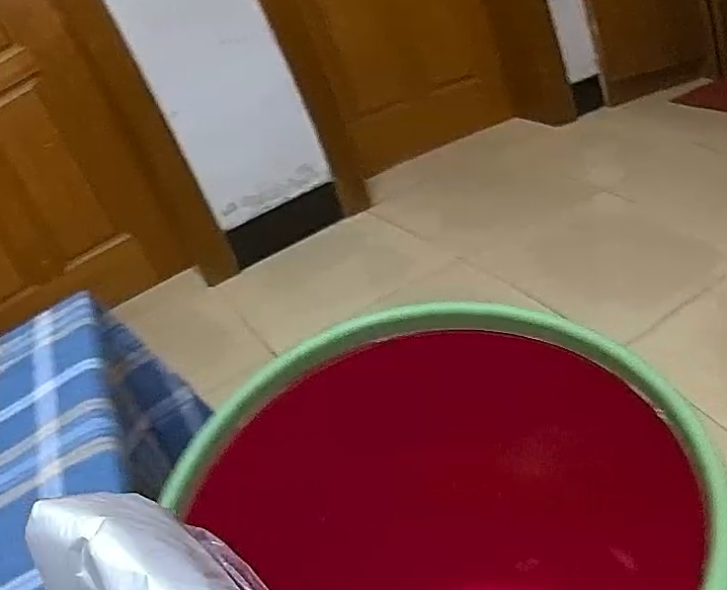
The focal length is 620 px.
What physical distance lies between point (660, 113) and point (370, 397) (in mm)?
2167

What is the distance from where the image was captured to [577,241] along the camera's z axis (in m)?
1.425

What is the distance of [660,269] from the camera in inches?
49.34

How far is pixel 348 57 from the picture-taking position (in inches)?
74.98

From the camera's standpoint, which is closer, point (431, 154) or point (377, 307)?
point (377, 307)

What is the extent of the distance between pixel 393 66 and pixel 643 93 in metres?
1.038

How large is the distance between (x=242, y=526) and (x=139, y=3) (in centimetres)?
145.8

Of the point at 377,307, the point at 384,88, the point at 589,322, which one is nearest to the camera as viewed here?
the point at 589,322

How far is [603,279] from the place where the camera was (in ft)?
4.159

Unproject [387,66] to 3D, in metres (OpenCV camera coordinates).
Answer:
(0.108, -0.759, 1.980)

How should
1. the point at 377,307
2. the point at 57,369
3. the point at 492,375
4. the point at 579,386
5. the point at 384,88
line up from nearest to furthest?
the point at 579,386 → the point at 492,375 → the point at 57,369 → the point at 377,307 → the point at 384,88

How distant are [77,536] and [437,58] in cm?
216.0

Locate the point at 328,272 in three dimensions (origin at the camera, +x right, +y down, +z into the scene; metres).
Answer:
(-0.087, -0.056, 1.600)

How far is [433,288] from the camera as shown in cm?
140.2

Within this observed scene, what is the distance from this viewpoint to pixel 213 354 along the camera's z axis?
1.419 meters

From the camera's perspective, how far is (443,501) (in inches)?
14.11

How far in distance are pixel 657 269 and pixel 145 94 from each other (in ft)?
4.087

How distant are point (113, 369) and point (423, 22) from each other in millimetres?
1929

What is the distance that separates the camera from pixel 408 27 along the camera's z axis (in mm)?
1969

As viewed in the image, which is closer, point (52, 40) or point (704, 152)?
point (52, 40)

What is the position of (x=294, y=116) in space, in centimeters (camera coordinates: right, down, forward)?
(-16.8, -49.5, 167.7)

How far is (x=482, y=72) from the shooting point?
7.064 ft
